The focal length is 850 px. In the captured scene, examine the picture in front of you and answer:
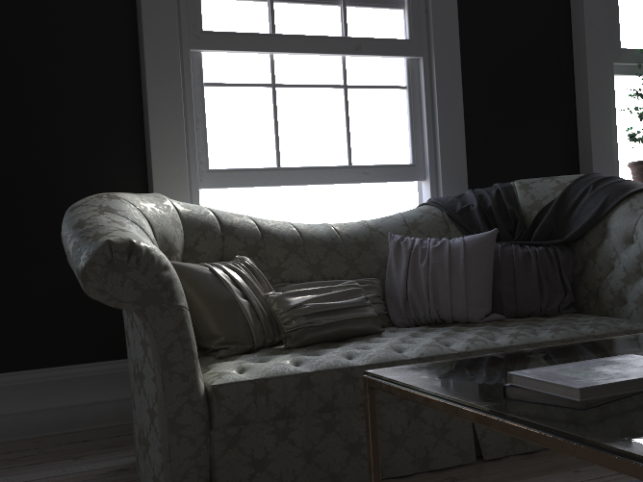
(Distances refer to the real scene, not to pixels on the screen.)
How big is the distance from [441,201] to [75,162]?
1875mm

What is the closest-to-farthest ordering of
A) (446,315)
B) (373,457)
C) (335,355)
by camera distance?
1. (373,457)
2. (335,355)
3. (446,315)

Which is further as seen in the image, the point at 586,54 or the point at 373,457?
the point at 586,54

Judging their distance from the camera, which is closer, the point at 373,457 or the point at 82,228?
the point at 373,457

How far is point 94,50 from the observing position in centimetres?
440

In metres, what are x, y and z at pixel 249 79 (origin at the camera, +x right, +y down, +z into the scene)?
(-0.39, -0.88, 4.66)

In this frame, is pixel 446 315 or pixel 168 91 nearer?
pixel 446 315

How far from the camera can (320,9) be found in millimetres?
4759

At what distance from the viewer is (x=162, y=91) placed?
172 inches

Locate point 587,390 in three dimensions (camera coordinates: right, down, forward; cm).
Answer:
(46, 26, 146)

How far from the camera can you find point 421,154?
16.4ft

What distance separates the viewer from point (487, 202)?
4419mm

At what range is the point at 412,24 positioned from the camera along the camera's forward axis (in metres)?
4.94

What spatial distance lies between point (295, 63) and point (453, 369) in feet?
10.0

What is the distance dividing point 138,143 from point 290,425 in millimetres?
2039

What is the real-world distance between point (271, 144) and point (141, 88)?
74cm

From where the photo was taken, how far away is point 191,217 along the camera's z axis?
3.83m

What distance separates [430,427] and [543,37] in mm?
3166

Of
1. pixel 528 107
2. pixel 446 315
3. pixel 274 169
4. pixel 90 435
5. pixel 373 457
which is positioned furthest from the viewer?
pixel 528 107

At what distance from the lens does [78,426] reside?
14.1 feet

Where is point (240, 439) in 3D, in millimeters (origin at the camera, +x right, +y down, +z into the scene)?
(-278, 681, 2948)

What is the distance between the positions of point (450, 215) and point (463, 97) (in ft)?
3.68

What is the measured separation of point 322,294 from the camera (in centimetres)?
361
